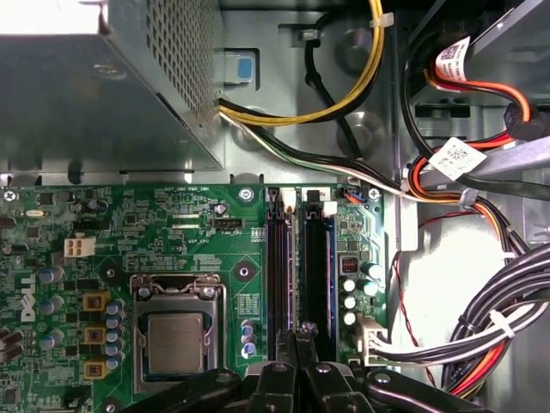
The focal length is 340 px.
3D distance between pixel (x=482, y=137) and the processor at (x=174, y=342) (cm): 21.4
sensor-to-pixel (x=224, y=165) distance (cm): 20.0
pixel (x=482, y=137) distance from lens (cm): 20.3
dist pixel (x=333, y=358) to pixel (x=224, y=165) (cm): 12.2
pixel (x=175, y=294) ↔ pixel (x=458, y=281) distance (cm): 17.1
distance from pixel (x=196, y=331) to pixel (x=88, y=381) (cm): 6.8
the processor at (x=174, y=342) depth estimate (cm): 18.5
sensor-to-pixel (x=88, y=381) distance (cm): 18.8
